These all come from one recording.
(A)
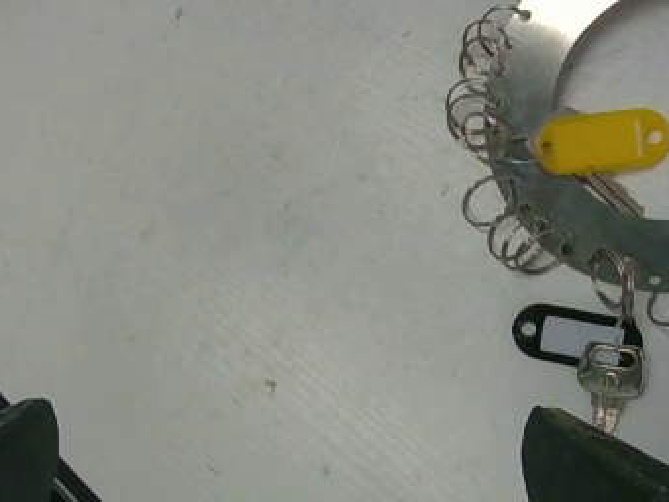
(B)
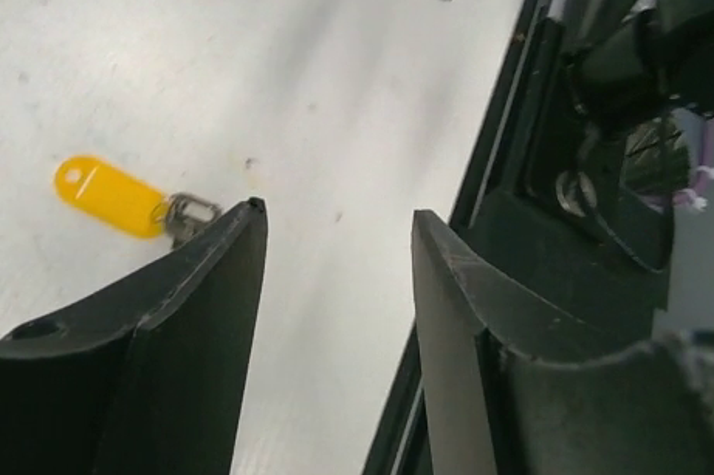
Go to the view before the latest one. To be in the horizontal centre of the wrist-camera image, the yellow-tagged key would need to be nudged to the left.
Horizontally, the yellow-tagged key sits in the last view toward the left.
